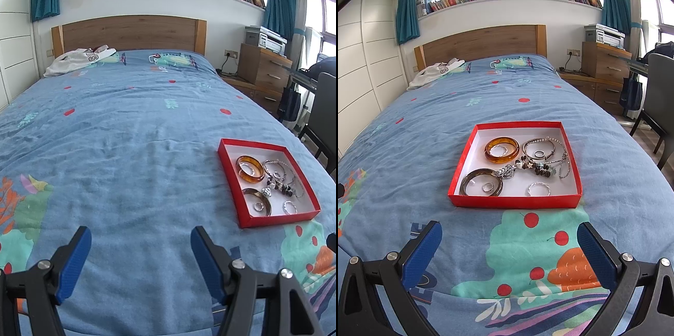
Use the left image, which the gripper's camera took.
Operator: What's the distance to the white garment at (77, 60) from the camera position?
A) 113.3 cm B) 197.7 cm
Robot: A
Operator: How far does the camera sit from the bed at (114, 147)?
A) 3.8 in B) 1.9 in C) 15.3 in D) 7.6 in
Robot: C
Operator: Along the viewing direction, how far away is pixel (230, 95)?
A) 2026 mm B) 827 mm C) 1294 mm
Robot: B
